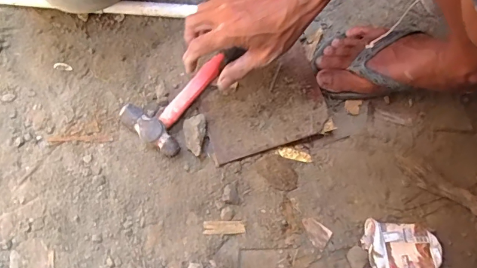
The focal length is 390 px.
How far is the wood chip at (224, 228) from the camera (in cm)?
53.0
